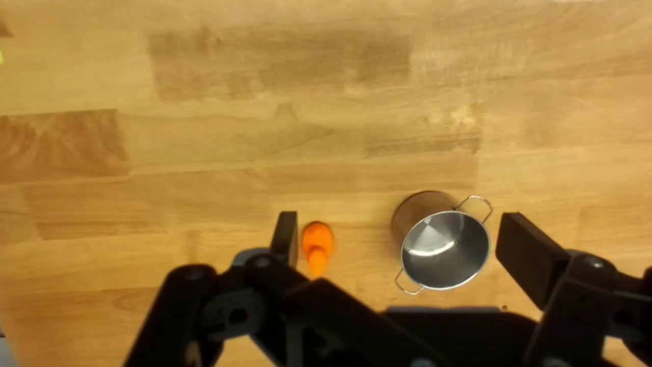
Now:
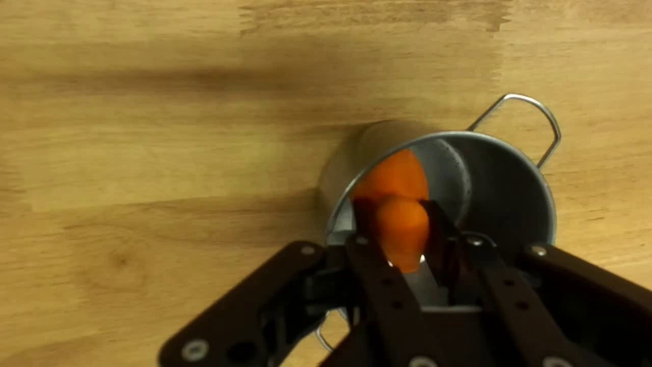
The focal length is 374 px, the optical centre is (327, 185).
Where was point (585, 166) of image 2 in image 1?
[526, 211]
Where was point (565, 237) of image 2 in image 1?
hidden
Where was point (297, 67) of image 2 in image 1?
[385, 170]
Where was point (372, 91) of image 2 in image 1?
[417, 179]
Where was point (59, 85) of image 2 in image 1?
[292, 179]
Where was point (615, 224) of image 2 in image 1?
hidden
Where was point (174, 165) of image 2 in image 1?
[332, 209]
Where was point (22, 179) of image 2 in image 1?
[273, 213]
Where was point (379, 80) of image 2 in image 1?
[420, 174]
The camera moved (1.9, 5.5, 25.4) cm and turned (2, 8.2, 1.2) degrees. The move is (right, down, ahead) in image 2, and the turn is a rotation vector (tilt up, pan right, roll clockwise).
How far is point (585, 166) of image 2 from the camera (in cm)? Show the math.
Match in image 1: (526, 211)
Lens distortion: small
With the camera's turn undone = (526, 211) rotated by (-2, -8.2, -1.2) degrees = (463, 219)
Disparity in x = 463 - 585 = -122 px
Pixels from centre = 463 - 327 = 136 px
Depth = (focal length * move right - pixels from centre * move ahead) / disparity = (374 * 1.9 - 136 * 25.4) / (-122) = (710.6 - 3454.4) / (-122) = -2743.8 / (-122) = 22.5 cm
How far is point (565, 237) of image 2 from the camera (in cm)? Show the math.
Match in image 1: hidden, so can't triangulate
Estimated depth ~ 24.0 cm
